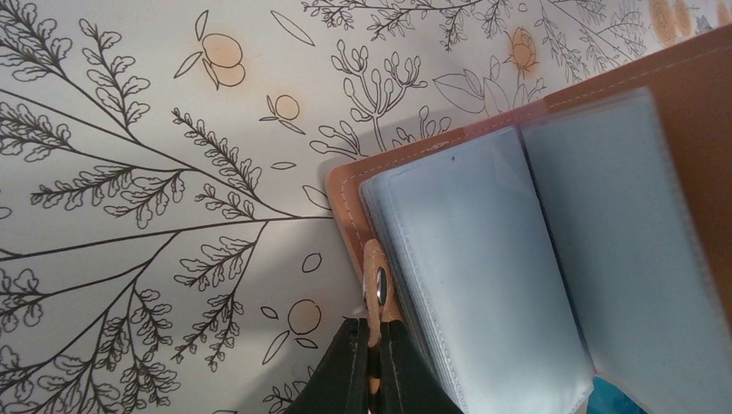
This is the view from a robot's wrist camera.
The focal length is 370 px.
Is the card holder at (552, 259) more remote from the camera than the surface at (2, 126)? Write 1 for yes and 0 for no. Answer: 1
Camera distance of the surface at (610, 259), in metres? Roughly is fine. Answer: roughly 0.11 m
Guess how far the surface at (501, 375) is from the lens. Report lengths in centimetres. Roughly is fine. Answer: roughly 11 cm
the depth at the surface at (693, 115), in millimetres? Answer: roughly 82 mm
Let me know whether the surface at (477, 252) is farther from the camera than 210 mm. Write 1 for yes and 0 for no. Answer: 0
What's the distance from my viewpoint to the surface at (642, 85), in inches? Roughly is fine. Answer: roughly 4 in
